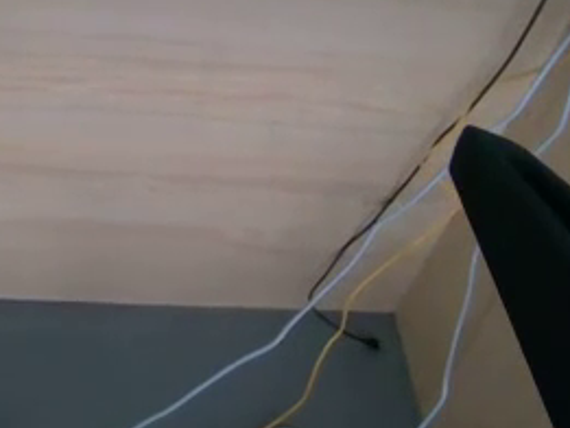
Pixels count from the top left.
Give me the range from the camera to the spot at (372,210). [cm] 115 centimeters
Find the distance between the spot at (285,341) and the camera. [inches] 50 inches
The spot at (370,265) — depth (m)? 1.24 meters
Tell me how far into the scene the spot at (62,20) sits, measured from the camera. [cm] 79 centimeters
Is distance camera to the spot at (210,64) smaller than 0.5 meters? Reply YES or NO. NO
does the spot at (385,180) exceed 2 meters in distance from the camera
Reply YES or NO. NO
